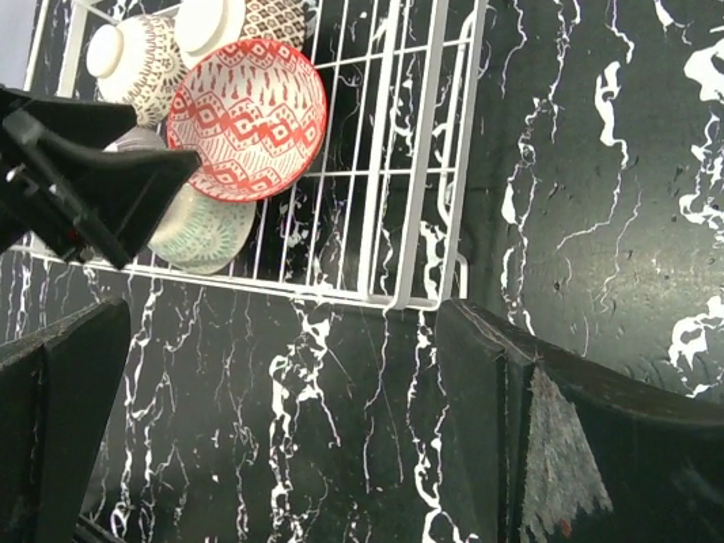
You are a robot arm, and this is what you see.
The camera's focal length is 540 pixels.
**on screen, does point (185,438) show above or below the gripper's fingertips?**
below

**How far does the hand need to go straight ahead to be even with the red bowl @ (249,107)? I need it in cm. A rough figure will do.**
27

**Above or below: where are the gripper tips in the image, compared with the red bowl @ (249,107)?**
below

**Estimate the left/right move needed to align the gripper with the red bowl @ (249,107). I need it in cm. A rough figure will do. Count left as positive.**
+4

